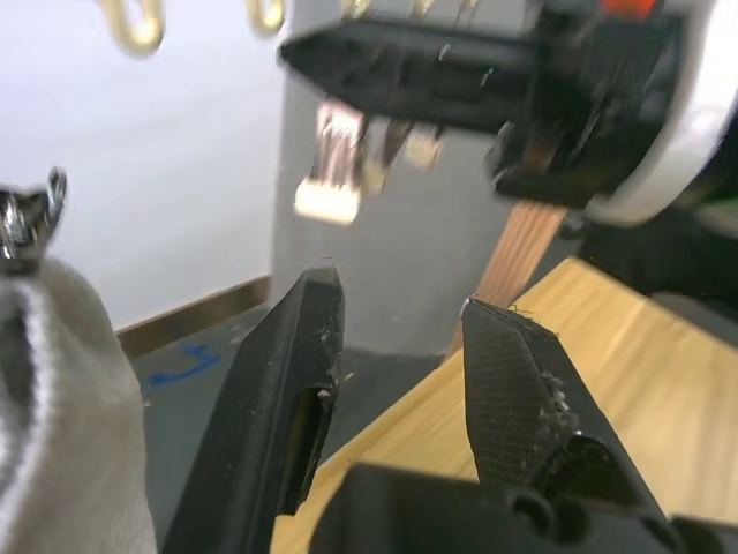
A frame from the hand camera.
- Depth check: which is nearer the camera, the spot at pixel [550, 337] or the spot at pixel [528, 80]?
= spot at pixel [550, 337]
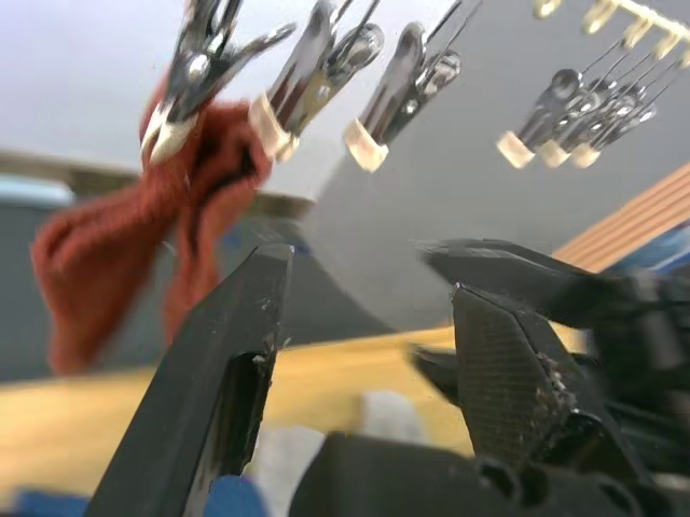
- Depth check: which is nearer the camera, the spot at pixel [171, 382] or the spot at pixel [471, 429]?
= spot at pixel [171, 382]
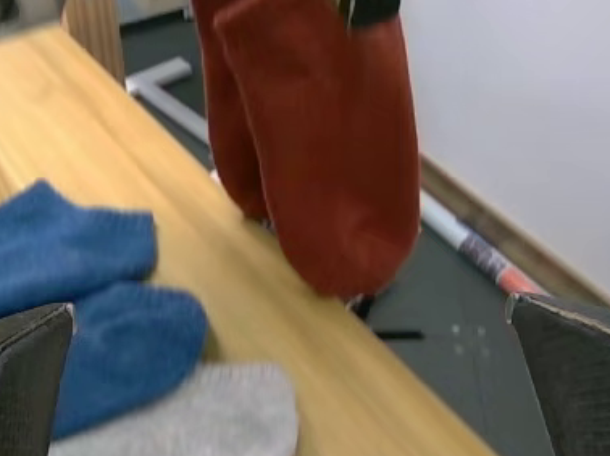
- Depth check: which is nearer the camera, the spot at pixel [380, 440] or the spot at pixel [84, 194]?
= spot at pixel [380, 440]
